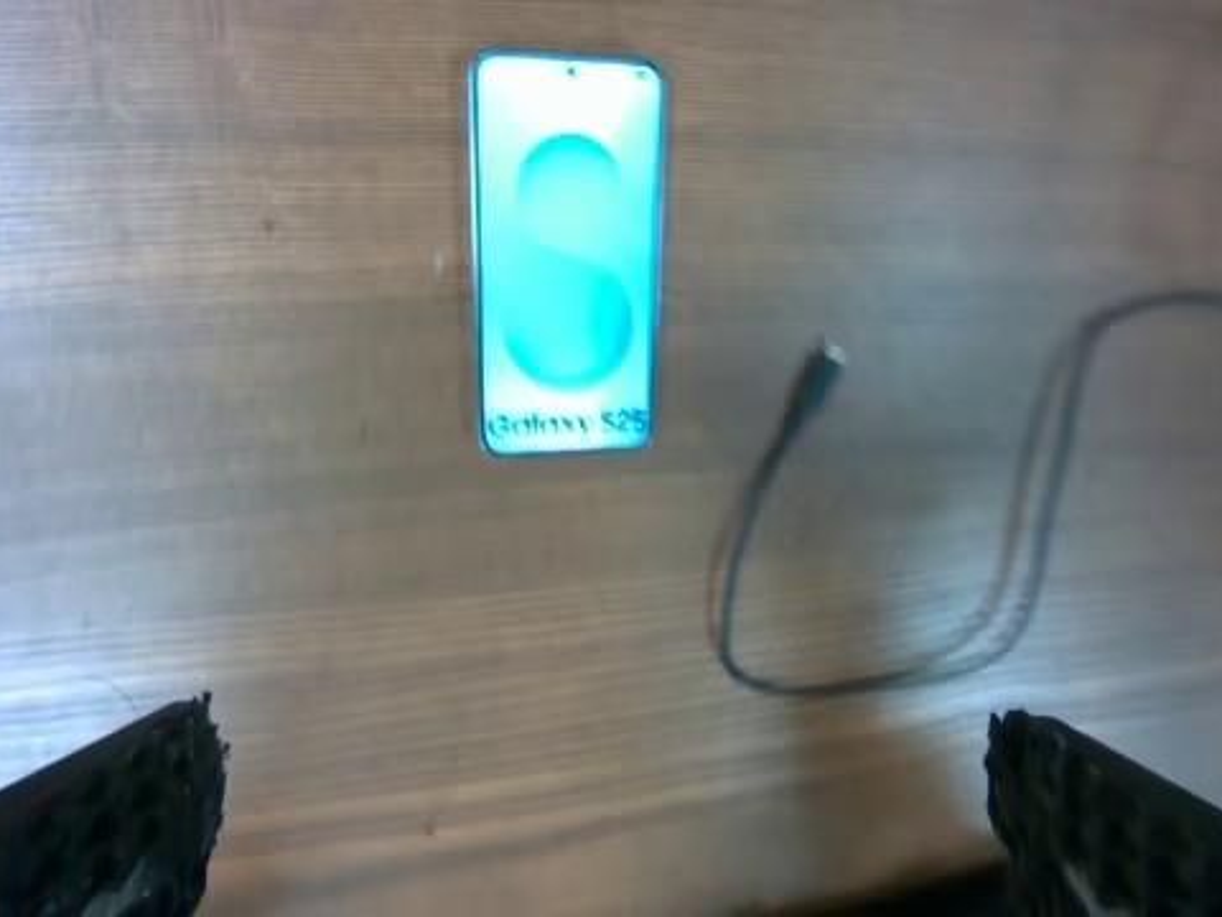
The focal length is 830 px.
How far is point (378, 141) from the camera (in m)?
0.29
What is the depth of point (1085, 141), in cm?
36.5
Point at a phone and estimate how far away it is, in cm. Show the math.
Pixel: (566, 113)
Endpoints: (568, 57), (568, 449)
Apparent size = 449 - 57 = 392 px
True size ~ 14.4 cm
Depth = focal length * true size / apparent size = 830 * 14.4 / 392 = 30.5 cm
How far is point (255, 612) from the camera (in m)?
0.32
